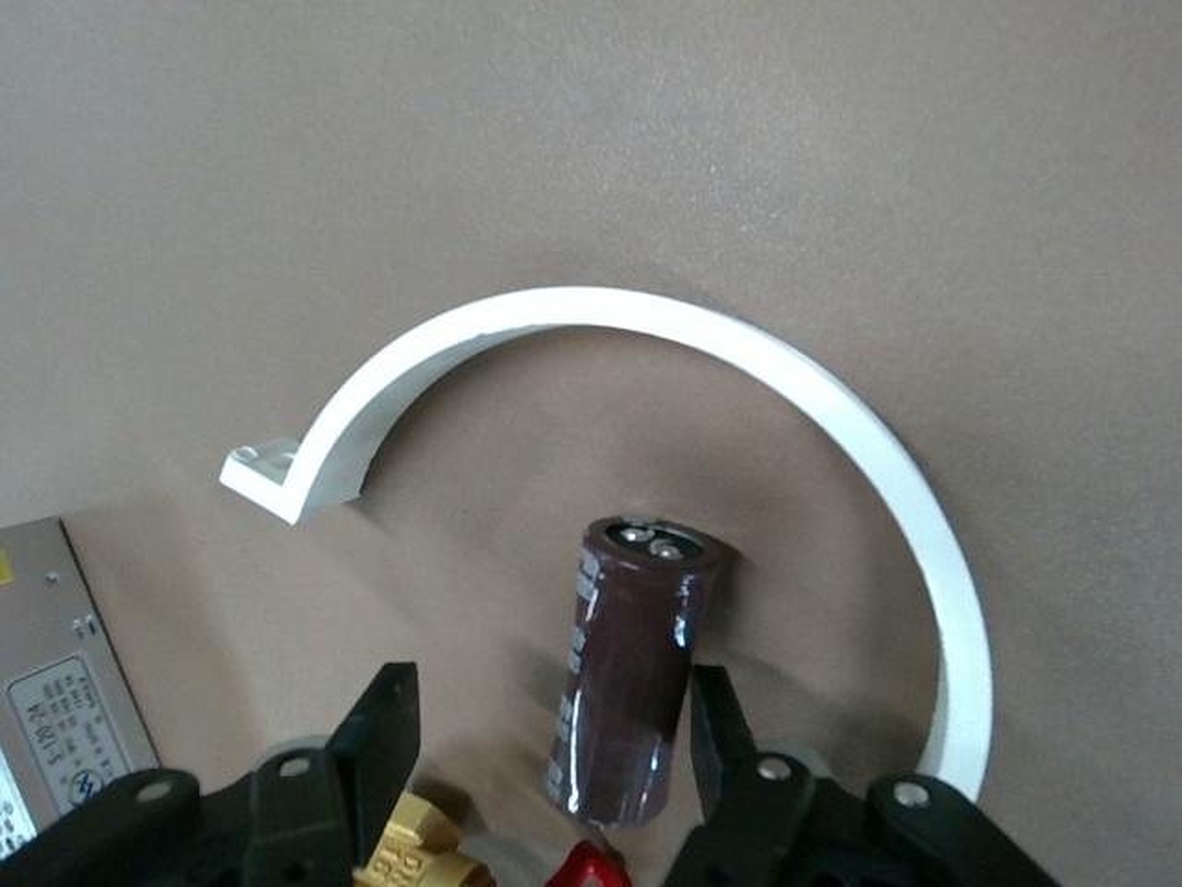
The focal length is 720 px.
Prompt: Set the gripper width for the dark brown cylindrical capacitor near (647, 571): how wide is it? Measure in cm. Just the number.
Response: 2.5

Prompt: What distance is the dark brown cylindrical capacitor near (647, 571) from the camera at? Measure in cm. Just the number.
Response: 13.8

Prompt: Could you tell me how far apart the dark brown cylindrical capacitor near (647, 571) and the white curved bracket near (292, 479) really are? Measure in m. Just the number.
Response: 0.088

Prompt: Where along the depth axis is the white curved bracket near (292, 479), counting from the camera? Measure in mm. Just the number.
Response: 168

